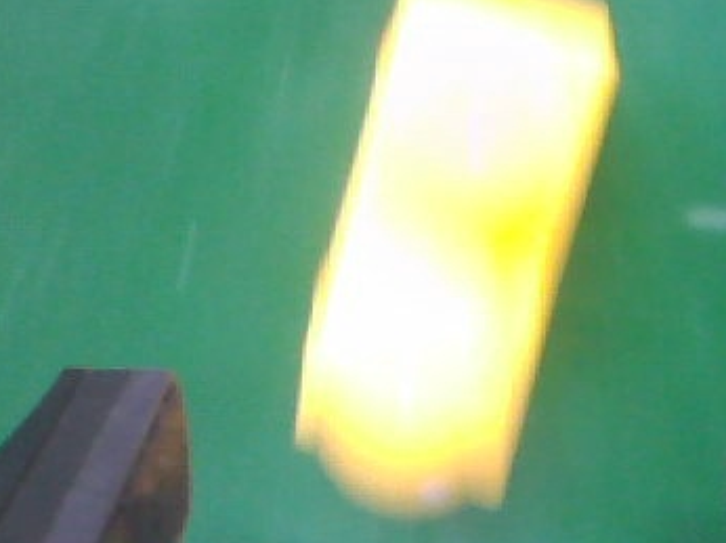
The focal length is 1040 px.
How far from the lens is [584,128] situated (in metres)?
0.19

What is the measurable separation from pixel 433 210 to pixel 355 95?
0.03 m

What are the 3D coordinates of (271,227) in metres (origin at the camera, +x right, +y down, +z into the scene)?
(-0.017, -0.008, 0.200)

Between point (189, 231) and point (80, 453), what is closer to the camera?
point (80, 453)

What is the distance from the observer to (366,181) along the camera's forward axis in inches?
7.31

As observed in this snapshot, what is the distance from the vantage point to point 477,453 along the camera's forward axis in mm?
196

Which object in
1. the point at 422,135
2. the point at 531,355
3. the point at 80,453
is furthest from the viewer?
the point at 531,355

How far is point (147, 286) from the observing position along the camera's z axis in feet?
0.68

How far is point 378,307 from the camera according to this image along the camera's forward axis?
185 mm

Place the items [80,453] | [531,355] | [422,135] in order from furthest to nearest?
[531,355] → [422,135] → [80,453]

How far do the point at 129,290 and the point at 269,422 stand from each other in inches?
1.46

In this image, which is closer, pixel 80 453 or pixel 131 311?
pixel 80 453

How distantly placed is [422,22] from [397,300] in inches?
2.01

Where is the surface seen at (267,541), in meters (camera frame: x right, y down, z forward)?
(-0.018, 0.052, 0.210)

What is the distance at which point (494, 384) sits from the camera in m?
0.19

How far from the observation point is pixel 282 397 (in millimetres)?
205

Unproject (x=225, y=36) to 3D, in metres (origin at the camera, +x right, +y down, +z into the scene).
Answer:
(-0.026, -0.044, 0.195)

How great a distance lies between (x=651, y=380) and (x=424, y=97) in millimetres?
68

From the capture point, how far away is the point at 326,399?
194mm

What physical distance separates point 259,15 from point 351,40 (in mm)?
18

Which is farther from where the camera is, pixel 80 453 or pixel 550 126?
pixel 550 126

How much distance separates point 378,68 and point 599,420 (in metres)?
0.08

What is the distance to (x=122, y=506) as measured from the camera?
99 mm
